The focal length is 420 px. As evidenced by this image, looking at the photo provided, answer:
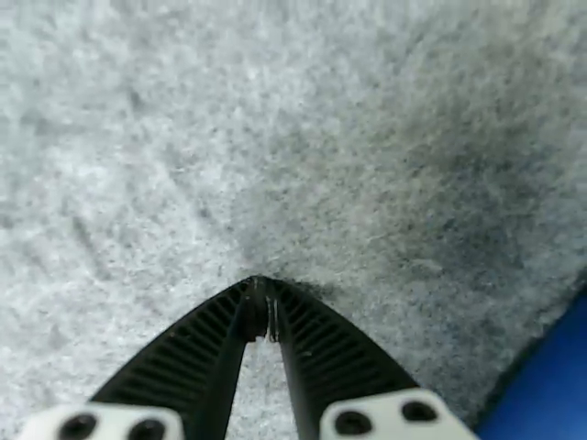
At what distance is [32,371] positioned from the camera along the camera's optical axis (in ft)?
0.45

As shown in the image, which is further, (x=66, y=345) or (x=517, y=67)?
(x=66, y=345)

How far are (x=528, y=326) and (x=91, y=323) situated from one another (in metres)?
0.13

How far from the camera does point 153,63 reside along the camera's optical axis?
0.09 metres

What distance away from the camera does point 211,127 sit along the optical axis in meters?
0.10

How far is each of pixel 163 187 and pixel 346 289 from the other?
59mm

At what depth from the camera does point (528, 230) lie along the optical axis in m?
0.11

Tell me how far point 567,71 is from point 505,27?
0.02 meters

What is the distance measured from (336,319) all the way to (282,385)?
52 millimetres

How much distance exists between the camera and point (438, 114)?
0.10 meters

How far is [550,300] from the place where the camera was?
123 millimetres

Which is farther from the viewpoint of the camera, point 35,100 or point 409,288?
point 409,288

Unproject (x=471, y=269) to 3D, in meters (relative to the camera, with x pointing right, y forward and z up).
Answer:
(0.053, 0.119, -0.015)

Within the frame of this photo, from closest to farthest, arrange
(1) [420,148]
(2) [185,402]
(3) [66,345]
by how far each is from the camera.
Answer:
(2) [185,402] < (1) [420,148] < (3) [66,345]

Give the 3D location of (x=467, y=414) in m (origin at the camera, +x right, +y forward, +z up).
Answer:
(0.065, 0.149, -0.071)

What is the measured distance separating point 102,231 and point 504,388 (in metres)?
0.14

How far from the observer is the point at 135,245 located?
0.12m

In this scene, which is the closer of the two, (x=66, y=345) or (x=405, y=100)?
(x=405, y=100)

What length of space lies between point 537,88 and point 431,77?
2.5 cm

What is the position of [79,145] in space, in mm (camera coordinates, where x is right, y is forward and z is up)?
(-49, 100, 17)

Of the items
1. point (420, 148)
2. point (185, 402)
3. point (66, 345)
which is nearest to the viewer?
point (185, 402)

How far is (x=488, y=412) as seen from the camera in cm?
14.6

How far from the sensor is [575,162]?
10.3 centimetres
